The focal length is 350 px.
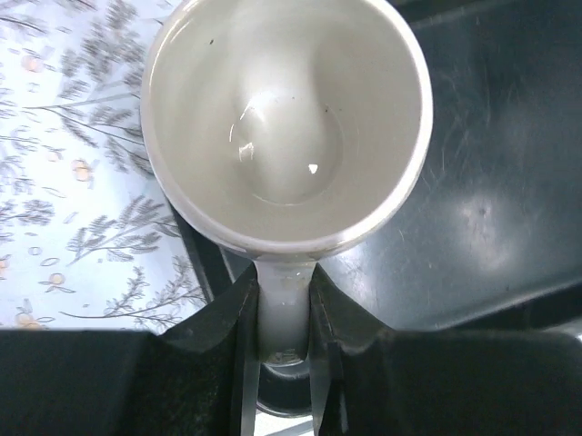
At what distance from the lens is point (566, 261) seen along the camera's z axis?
0.861ft

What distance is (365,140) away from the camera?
0.427ft

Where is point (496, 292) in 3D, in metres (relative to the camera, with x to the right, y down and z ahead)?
(0.151, 0.052, 0.262)

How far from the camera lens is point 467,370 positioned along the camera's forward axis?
0.105ft

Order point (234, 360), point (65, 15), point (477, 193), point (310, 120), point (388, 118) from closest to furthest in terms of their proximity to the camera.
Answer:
point (234, 360) < point (388, 118) < point (310, 120) < point (65, 15) < point (477, 193)

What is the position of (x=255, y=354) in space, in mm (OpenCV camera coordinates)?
(-12, 42, 112)

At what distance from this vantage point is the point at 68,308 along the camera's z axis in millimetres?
237

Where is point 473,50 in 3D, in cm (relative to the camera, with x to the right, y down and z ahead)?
(11.8, -11.3, 22.9)

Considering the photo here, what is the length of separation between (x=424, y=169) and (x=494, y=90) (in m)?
0.070

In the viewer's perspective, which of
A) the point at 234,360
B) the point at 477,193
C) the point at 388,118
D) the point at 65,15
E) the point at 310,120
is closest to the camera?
the point at 234,360

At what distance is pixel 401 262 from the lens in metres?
0.251

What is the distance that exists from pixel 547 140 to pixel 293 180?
0.677ft

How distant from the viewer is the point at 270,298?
4.40 inches

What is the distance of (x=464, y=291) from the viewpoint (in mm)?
260

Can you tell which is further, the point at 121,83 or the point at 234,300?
the point at 121,83

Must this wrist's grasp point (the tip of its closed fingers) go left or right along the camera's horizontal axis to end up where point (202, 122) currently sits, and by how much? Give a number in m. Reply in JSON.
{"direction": "left", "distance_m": 0.028}

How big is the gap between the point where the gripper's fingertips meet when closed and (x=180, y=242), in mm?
113

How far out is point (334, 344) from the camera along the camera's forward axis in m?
0.068

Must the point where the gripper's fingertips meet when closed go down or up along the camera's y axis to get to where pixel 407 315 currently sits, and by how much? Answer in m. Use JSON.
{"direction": "down", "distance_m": 0.049}

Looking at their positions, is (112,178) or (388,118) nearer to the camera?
(388,118)

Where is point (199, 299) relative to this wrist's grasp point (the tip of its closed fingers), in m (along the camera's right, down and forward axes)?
(-0.061, 0.034, 0.095)

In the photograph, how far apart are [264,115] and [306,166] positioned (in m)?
0.027

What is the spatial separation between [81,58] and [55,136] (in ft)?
0.164

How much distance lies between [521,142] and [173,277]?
258 mm

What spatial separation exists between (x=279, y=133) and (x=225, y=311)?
0.082 m

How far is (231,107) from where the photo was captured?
5.37 inches

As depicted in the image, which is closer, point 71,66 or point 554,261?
point 71,66
